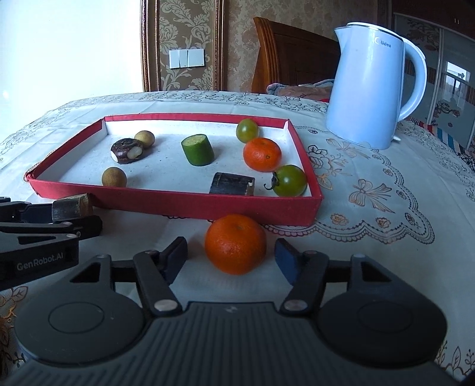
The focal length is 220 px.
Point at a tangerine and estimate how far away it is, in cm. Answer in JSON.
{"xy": [234, 240], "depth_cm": 12.3}
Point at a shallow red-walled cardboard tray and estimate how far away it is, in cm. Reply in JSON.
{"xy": [278, 210], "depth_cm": 17.7}
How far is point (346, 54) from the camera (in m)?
0.314
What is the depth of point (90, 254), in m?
0.153
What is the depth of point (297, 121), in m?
0.425
